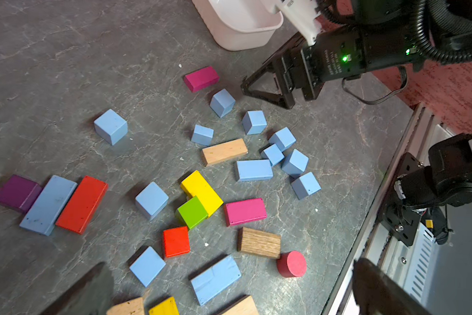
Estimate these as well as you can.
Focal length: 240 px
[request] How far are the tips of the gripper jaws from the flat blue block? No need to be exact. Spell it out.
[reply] nine inches
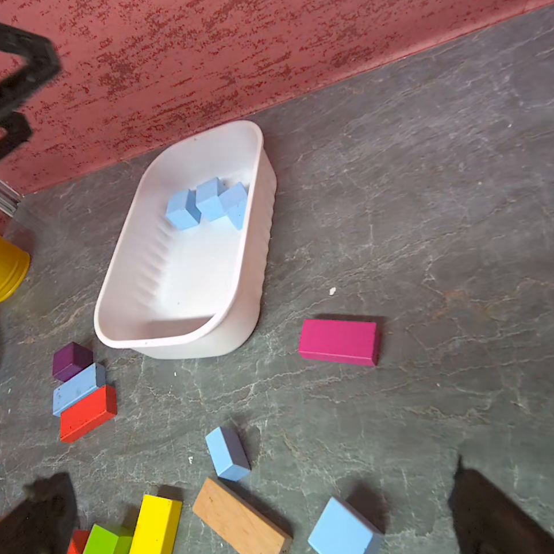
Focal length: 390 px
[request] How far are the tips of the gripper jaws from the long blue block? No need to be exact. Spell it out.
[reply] fifteen inches
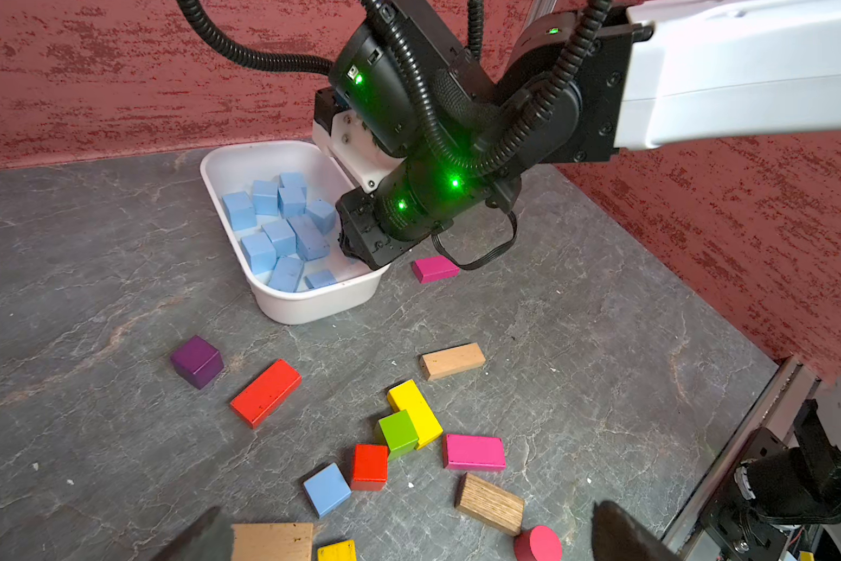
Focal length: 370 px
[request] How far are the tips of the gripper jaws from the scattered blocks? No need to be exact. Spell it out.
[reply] ten inches
